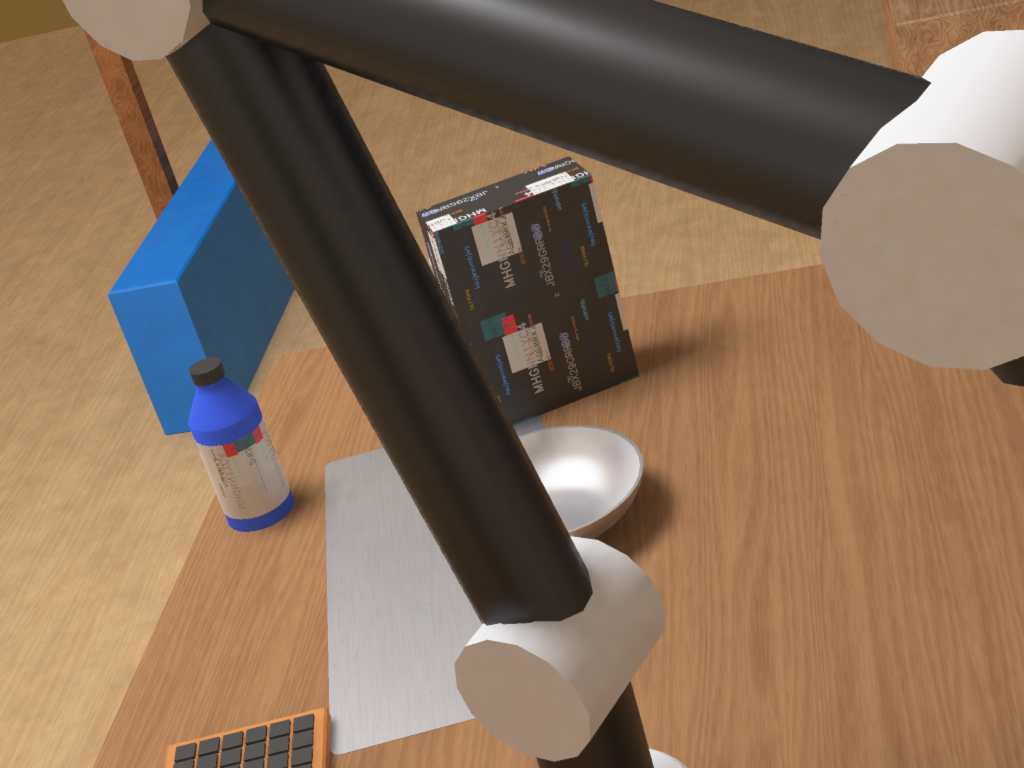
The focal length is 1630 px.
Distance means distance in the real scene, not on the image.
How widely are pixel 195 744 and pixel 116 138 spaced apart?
3.775 metres

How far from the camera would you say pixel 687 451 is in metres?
1.479

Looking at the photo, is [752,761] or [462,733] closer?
[752,761]

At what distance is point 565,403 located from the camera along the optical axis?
160.0 cm

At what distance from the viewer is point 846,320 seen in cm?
161.2

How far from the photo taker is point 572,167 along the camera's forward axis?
5.025 feet

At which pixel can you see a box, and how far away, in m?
(533, 287), 1.536 m

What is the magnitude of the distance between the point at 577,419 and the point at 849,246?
977 millimetres

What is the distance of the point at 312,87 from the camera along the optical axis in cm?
85.5

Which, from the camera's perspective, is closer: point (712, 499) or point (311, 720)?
point (311, 720)

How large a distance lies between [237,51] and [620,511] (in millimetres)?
637

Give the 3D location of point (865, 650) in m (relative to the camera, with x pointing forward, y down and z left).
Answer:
(1.195, 0.196, -0.260)

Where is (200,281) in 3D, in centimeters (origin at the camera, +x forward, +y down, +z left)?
(302.8, -19.1, 58.0)

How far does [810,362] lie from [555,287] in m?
0.256

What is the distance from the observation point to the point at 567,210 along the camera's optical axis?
4.967ft

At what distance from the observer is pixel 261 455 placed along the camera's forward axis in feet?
4.972

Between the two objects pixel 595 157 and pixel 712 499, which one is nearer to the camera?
pixel 595 157

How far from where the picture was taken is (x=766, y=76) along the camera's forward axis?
2.086 ft
